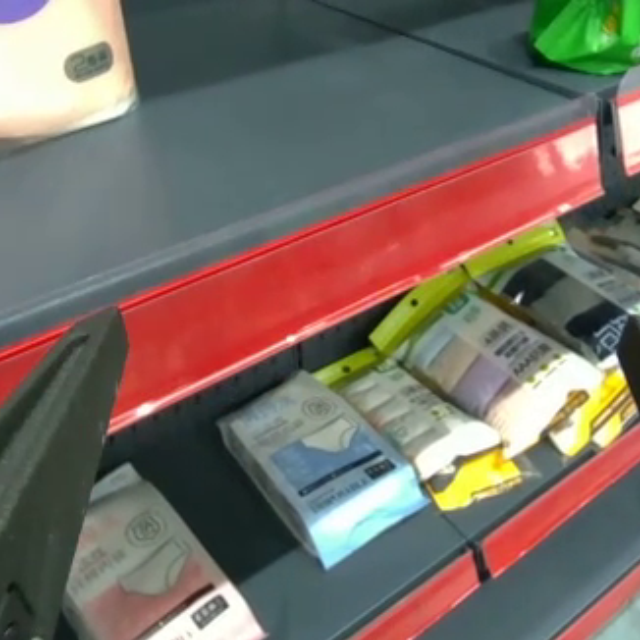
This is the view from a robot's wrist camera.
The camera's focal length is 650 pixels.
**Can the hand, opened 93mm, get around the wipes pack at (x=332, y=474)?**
No.

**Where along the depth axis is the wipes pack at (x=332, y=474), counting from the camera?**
About 628mm.

